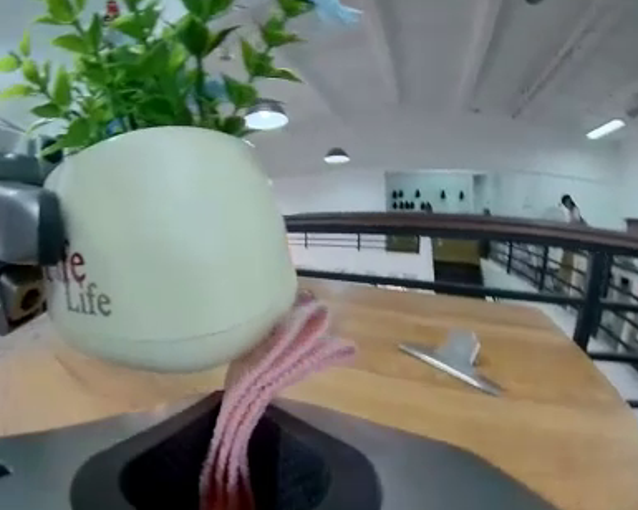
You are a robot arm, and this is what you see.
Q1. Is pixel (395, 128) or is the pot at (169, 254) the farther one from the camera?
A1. I think pixel (395, 128).

